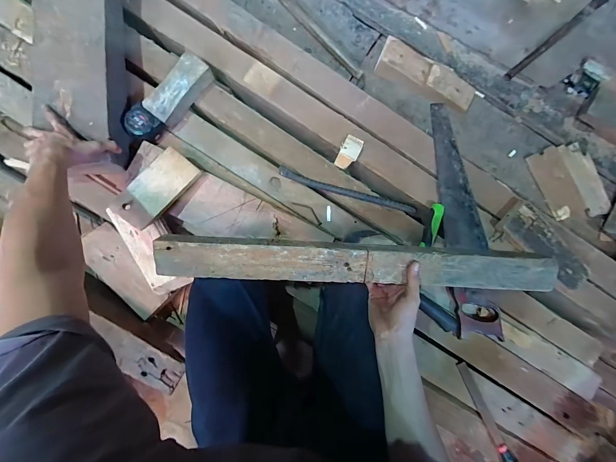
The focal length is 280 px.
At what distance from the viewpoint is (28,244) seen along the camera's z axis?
32.1 centimetres

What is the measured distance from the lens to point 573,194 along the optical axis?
77.1cm

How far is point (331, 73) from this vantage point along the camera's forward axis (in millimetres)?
660

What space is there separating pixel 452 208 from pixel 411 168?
136mm

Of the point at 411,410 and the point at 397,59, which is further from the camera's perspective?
the point at 397,59

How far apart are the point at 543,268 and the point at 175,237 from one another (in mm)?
595

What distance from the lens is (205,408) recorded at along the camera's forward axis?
444 mm

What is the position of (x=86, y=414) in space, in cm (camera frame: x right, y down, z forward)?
(-15.4, 12.8, 19.3)

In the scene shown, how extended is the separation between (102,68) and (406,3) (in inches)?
31.21

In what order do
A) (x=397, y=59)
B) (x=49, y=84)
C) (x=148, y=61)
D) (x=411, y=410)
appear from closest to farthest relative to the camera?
1. (x=411, y=410)
2. (x=49, y=84)
3. (x=148, y=61)
4. (x=397, y=59)

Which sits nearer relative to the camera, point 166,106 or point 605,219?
point 166,106

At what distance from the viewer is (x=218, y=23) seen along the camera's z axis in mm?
676

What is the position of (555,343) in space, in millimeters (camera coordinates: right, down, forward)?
(572, 261, 644)

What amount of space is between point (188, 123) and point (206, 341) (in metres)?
0.485

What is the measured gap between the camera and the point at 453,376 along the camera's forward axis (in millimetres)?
643

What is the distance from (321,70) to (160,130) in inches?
15.55

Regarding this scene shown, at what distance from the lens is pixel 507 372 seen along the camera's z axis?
2.106 feet

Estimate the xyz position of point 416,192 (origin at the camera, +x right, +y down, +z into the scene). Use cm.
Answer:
(26.7, -9.4, 68.7)

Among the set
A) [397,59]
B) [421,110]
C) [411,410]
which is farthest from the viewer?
[421,110]

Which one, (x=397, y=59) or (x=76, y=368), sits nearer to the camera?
(x=76, y=368)

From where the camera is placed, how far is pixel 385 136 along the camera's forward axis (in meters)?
0.690

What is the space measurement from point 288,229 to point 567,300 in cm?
69.3

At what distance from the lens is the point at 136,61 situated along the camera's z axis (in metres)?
0.654
